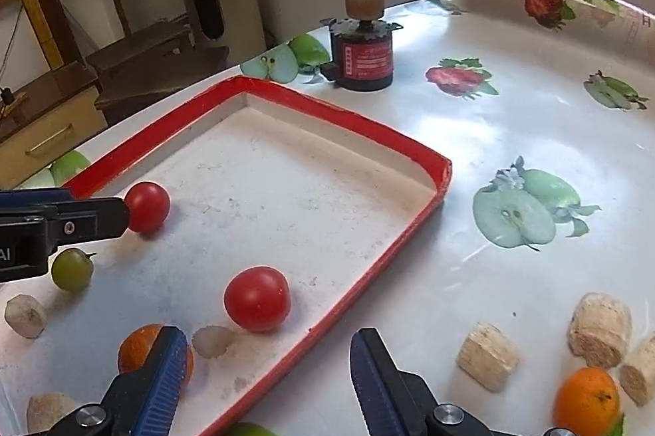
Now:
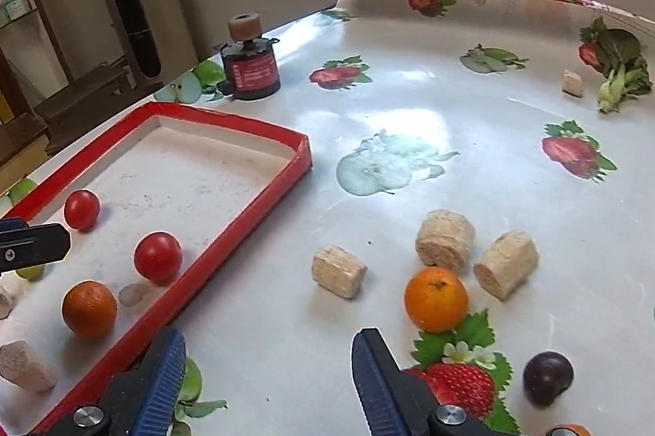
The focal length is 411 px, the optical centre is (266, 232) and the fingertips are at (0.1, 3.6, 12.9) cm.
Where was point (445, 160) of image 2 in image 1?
[588, 215]
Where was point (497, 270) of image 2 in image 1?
[649, 377]
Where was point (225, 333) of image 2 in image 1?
[337, 418]
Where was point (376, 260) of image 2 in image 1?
[523, 340]
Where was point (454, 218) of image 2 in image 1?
[620, 309]
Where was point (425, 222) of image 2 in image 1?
[585, 306]
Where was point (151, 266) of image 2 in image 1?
[248, 311]
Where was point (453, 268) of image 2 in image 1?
[605, 367]
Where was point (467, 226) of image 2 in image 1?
[629, 320]
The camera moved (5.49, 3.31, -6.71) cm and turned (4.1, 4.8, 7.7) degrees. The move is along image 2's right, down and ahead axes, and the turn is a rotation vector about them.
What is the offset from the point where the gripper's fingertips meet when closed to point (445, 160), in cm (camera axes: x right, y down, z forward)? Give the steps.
In image 1: (588, 215)
Lens distortion: too large to triangulate
Depth ≈ 30.1 cm
Right of the camera ≈ 14.3 cm
Down from the camera ≈ -5.7 cm
From the fingertips = (right, down, depth) − fingertips = (14.3, -5.7, 30.1) − (0.1, 3.6, 12.9) = (14.2, -9.3, 17.2) cm
Is that point where the fingertips would close? no
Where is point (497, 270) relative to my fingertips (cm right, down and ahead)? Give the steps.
In image 1: (649, 377)
Lens distortion: too large to triangulate
Depth ≈ 19.8 cm
Right of the camera ≈ 12.6 cm
Down from the camera ≈ 2.1 cm
From the fingertips = (right, down, depth) − fingertips = (12.6, 2.1, 19.8) − (0.1, 3.6, 12.9) = (12.5, -1.5, 6.9) cm
Is that point where the fingertips would close? no
